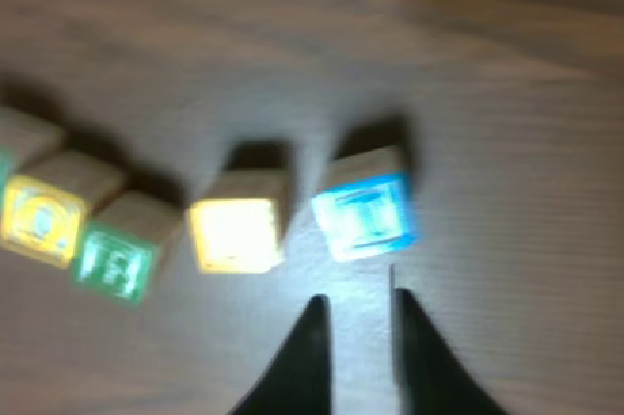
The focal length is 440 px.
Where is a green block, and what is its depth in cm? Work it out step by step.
Pixel: (113, 266)
Edge pixels: (80, 250), (150, 278)
Apparent span = √((150 - 80)² + (278 - 250)²) = 75 px
Actual span ≈ 2.9 cm
Distance from the camera = focal length · actual span / apparent span = 440 · 2.9 / 75 = 17.0 cm
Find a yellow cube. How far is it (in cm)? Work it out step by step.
Pixel: (236, 217)
Edge pixels: (237, 171), (237, 271)
Apparent span = 271 - 171 = 100 px
Actual span ≈ 4.1 cm
Distance from the camera = focal length · actual span / apparent span = 440 · 4.1 / 100 = 18.0 cm
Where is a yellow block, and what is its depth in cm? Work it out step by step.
Pixel: (44, 210)
Edge pixels: (3, 208), (78, 233)
Apparent span = √((78 - 3)² + (233 - 208)²) = 79 px
Actual span ≈ 3.1 cm
Distance from the camera = focal length · actual span / apparent span = 440 · 3.1 / 79 = 17.3 cm
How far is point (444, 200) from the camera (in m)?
0.187
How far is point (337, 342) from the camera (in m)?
0.218
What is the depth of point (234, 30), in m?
0.168
